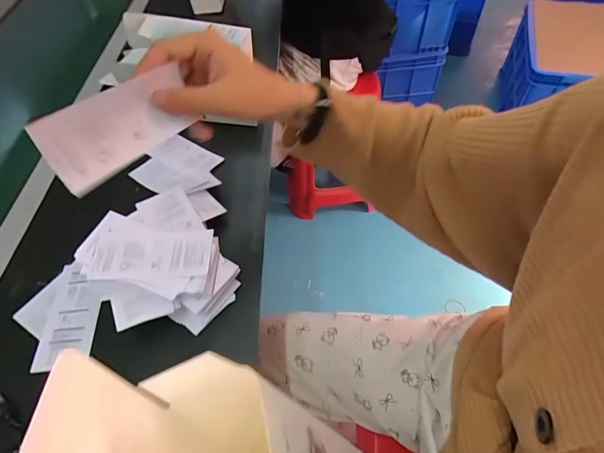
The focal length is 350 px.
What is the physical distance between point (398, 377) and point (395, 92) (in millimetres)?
1228

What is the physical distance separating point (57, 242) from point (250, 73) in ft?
1.109

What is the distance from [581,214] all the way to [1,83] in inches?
59.95

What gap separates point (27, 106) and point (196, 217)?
1.194 meters

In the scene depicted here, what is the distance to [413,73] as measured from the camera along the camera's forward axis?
4.498ft

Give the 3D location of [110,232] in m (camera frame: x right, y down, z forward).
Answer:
(-0.202, 0.007, 0.371)

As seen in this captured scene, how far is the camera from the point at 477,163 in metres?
0.324

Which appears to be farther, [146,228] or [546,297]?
[146,228]

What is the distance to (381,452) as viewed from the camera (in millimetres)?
571

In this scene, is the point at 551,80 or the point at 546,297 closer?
the point at 546,297

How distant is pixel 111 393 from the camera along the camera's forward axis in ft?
0.557

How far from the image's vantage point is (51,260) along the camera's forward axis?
43.9cm

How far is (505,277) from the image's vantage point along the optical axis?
404mm

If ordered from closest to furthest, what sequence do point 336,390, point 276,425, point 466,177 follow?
1. point 276,425
2. point 466,177
3. point 336,390

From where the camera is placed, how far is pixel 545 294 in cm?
25.4

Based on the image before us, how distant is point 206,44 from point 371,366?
42.2 cm

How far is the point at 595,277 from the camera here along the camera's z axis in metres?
0.216

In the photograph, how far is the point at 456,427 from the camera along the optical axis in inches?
14.79

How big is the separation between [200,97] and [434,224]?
0.310 m

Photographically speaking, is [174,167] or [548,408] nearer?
[548,408]

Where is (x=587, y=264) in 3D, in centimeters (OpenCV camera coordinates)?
(18.1, 2.4, 22.4)

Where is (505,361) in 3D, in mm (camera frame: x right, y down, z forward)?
(168, 111, 291)

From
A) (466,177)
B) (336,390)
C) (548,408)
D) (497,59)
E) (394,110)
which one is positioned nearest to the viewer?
(548,408)
